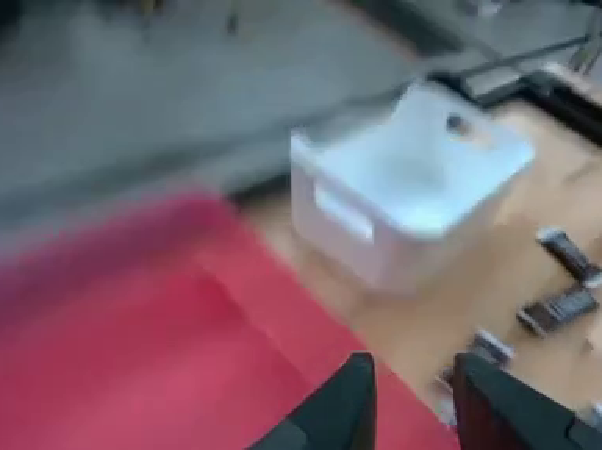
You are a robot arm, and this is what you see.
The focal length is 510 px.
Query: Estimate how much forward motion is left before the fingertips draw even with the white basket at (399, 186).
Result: Estimated 402mm.
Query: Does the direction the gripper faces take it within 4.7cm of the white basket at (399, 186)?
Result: Yes.
